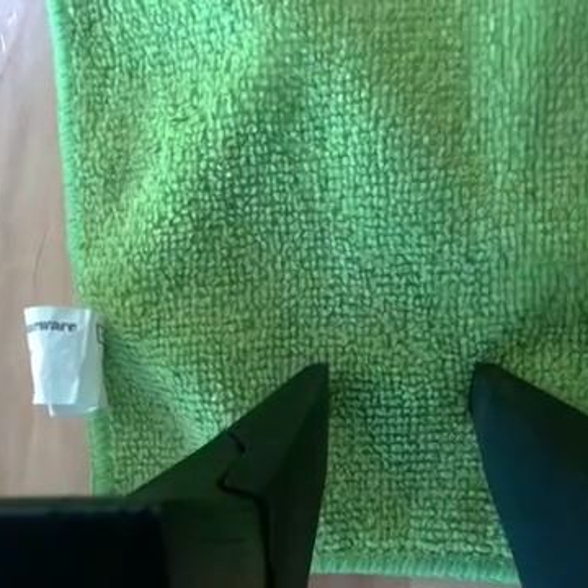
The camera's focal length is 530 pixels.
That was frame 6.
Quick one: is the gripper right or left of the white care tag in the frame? right
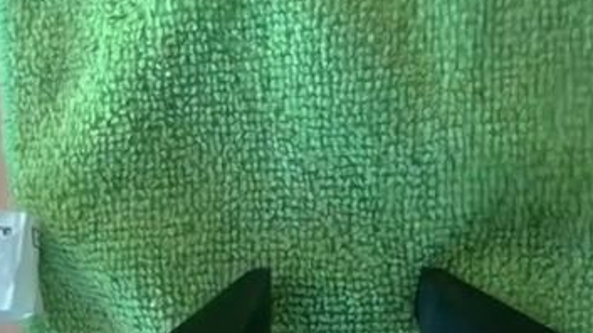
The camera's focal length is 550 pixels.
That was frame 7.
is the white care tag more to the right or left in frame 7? left
